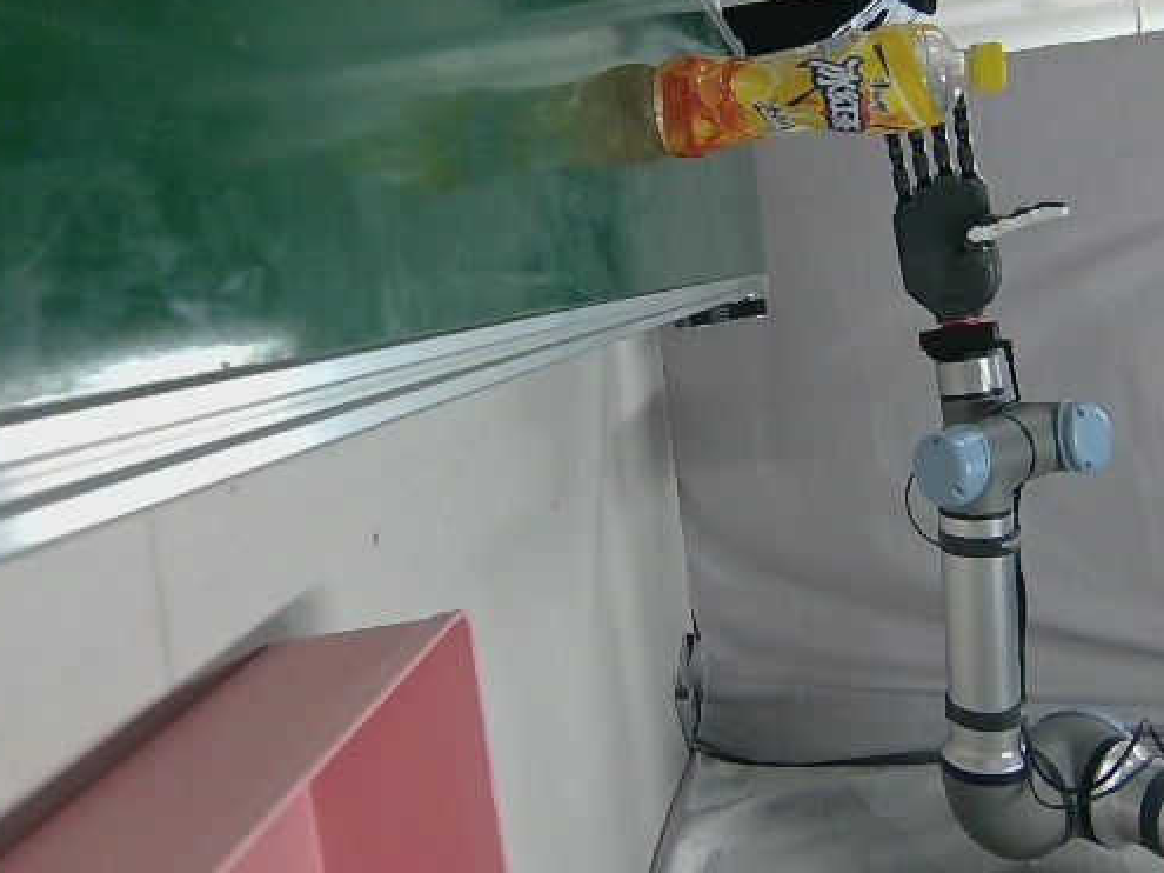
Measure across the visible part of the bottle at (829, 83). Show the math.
Physical size ≈ 5.7 cm
Edges: (824, 42), (835, 131)
Apparent size = √((835 − 824)² + (131 − 42)²) = 90 px
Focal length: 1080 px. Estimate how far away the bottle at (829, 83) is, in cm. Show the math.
Depth = focal length × physical size ÷ apparent size = 1080 × 5.7 ÷ 90 = 68.4 cm
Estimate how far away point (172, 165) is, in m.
0.19
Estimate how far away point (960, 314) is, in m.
1.20
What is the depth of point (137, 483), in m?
0.18
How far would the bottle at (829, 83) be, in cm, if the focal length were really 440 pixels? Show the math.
Depth = focal length × physical size ÷ apparent size = 440 × 5.7 ÷ 90 = 27.9 cm
